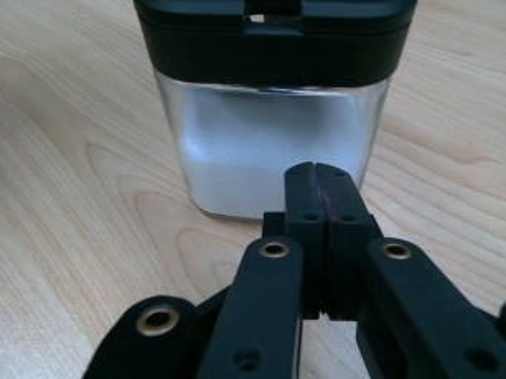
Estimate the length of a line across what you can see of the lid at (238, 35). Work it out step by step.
True size ≈ 6.6 cm
Opposite edges: (145, 35), (404, 35)
Size in pixels = 404 − 145 = 259 px
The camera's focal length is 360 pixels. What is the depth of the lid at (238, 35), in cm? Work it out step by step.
Distance = focal length × true size / size in pixels = 360 × 6.6 / 259 = 9.2 cm
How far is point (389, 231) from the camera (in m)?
0.145
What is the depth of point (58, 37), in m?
0.252
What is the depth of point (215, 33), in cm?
8.6
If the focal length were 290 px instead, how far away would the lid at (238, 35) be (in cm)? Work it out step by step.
Distance = focal length × true size / size in pixels = 290 × 6.6 / 259 = 7.4 cm
